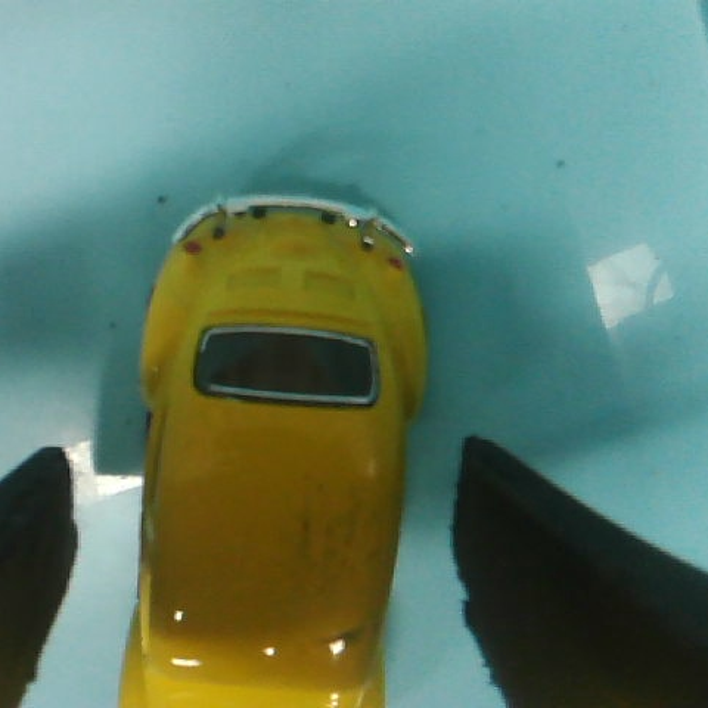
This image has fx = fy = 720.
> The yellow beetle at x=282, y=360: how far above or below the gripper axis, as the wrist camera sees it (mm)? Use signs: + is up.
30
> Sideways, where's the yellow beetle compared to the fingertips (mm)? Positive means left.
-4
